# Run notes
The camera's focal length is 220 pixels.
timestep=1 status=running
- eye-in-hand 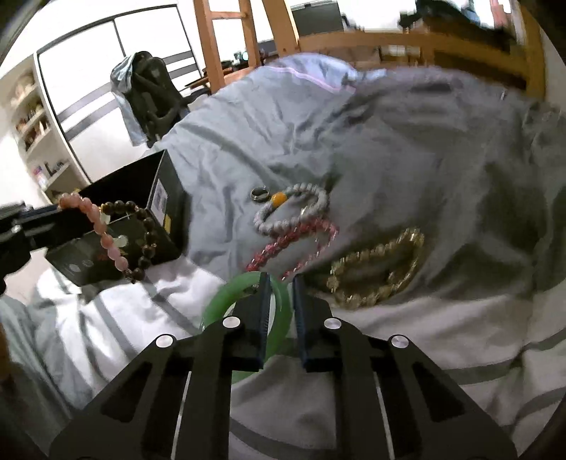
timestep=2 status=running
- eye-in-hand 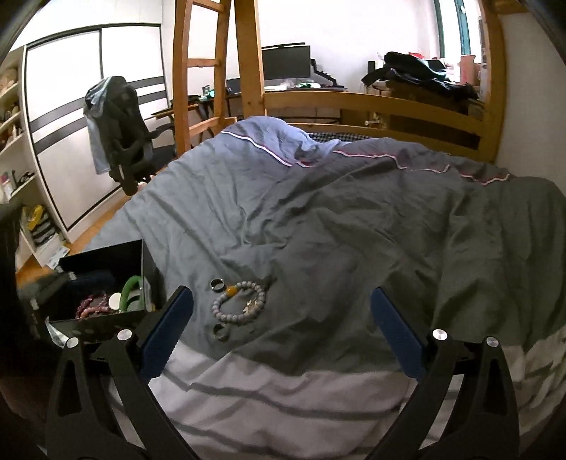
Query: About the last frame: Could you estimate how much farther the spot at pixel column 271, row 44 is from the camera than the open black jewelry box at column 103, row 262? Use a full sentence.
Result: Compared with the open black jewelry box at column 103, row 262, the spot at pixel column 271, row 44 is farther from the lens by 126.5 centimeters.
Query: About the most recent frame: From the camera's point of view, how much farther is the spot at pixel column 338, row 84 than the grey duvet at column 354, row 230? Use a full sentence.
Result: The distance from the camera to the spot at pixel column 338, row 84 exceeds that to the grey duvet at column 354, row 230 by 130.9 centimeters.
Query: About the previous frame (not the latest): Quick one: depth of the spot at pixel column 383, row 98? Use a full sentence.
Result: The scene depth at the spot at pixel column 383, row 98 is 29.2 centimeters.
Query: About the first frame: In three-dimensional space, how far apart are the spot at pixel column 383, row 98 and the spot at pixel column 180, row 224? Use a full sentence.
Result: Going straight from the spot at pixel column 383, row 98 to the spot at pixel column 180, row 224 covers 35.9 centimeters.
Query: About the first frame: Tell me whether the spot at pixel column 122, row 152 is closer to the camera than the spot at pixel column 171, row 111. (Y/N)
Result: N
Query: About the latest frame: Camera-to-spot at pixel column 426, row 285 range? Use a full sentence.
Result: The spot at pixel column 426, row 285 appears at a camera distance of 23.9 centimeters.
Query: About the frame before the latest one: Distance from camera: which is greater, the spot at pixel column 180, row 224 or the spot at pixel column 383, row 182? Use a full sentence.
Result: From the camera's viewpoint, the farther of the spot at pixel column 180, row 224 and the spot at pixel column 383, row 182 is the spot at pixel column 180, row 224.
